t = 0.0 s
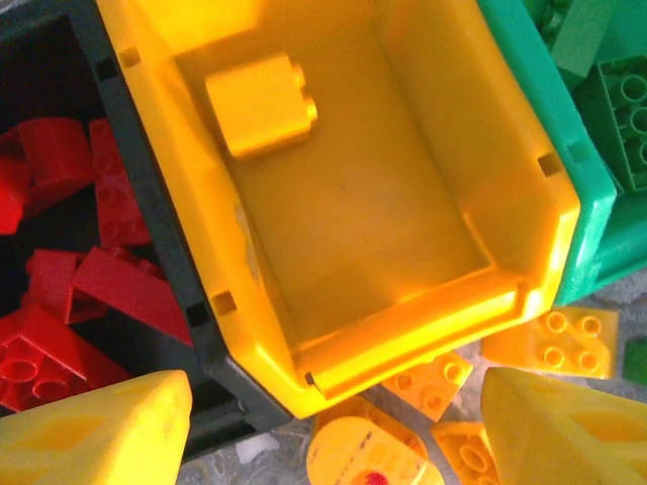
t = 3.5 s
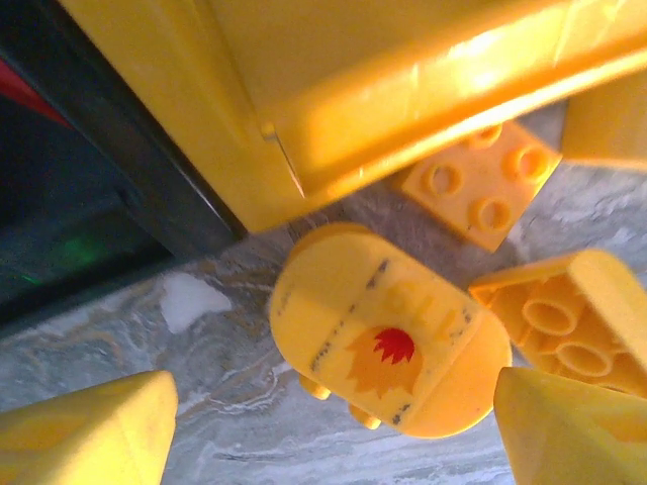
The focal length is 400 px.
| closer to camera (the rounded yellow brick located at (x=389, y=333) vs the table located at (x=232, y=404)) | The rounded yellow brick |
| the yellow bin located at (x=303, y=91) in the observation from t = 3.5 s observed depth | 7.3 cm |
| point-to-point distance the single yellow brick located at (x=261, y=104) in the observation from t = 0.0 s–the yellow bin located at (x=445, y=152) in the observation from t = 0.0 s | 8.8 cm |
